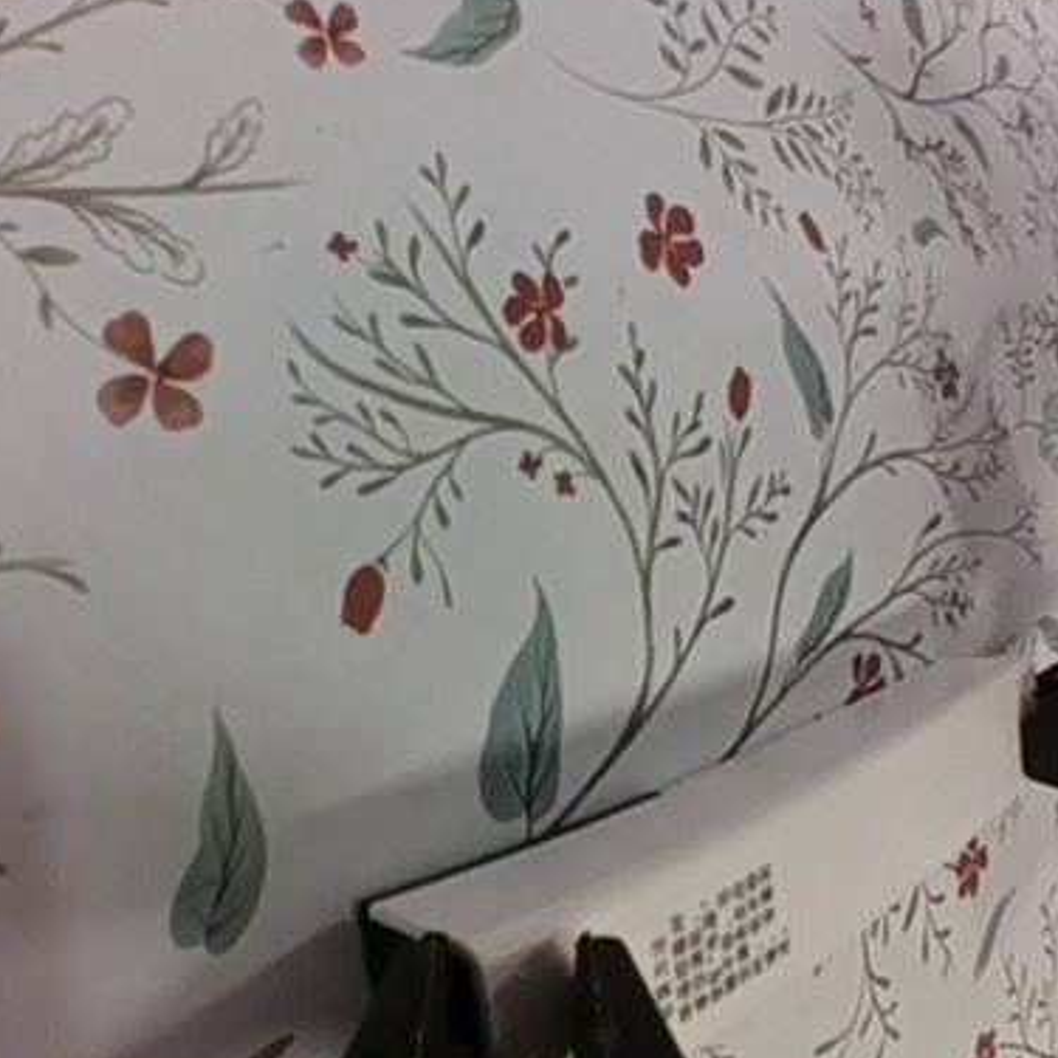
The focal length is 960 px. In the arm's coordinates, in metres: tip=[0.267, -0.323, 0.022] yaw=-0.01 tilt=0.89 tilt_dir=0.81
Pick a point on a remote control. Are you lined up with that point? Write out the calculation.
Remote control: at (799, 819)
Going straight down, the gripper lands at: (513, 976)
Offset right in the picture ≈ 0.044 m
Offset up in the picture ≈ 0.012 m
Picture right, in the arm's axes = (cos(yaw), sin(yaw)) = (cos(-0.01), sin(-0.01)) = (1.000, -0.010)
Picture up, in the arm's axes = (-sin(yaw), cos(yaw)) = (0.010, 1.000)
Move = offset right · picture right + offset up · picture up = 0.044 · (1.000, -0.010) + 0.012 · (0.010, 1.000) = (0.044, 0.012) m
Goal = tip + move = (0.267, -0.323) + (0.044, 0.012) = (0.311, -0.311) m
Length of the move = √(0.044² + 0.012²) = 0.046 m
Lined up (within 0.02 m)? 0.046 ≥ 0.02, so no
